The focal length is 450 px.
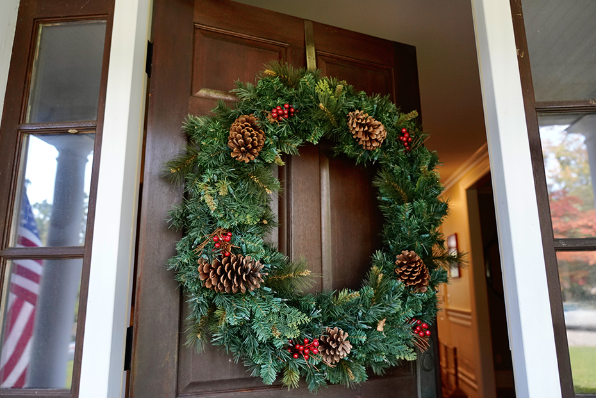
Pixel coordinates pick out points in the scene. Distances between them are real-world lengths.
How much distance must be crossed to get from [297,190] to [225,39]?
592mm

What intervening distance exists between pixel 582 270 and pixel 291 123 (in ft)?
3.03

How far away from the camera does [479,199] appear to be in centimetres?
464

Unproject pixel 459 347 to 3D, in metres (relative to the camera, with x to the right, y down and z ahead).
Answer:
(1.79, 1.65, 4.97)

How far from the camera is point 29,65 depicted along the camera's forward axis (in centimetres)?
145

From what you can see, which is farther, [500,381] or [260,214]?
[500,381]

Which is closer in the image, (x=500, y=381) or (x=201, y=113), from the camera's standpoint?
(x=201, y=113)

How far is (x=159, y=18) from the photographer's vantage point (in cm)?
149

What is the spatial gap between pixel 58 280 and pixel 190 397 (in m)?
0.51

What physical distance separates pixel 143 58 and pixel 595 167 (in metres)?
1.41

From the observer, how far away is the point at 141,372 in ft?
4.13

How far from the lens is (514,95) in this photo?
4.23 feet

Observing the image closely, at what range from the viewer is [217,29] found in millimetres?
1566

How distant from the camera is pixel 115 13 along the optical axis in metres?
1.45

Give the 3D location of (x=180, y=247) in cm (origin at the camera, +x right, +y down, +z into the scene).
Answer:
(-34, 14, 129)

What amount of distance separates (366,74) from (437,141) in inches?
84.0

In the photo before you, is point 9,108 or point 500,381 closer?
point 9,108

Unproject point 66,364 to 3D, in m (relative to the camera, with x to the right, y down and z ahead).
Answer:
(-0.64, 0.46, 1.25)

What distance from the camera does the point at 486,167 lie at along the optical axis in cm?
393

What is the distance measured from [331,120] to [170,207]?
1.88ft

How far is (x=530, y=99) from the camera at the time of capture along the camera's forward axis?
130 centimetres
